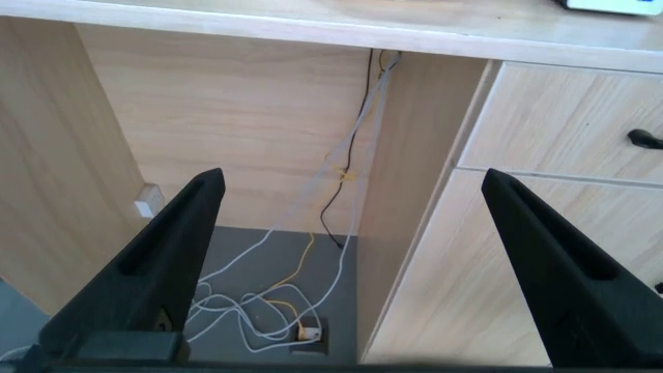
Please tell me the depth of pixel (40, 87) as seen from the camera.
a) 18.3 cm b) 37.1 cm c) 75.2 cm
c
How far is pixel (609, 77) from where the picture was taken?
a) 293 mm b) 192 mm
a
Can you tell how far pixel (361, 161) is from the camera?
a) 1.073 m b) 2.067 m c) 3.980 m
a
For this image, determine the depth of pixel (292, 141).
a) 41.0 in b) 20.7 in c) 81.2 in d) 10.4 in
a
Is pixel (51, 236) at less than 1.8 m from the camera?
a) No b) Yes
b
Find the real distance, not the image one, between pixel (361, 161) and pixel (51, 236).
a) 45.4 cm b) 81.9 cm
b
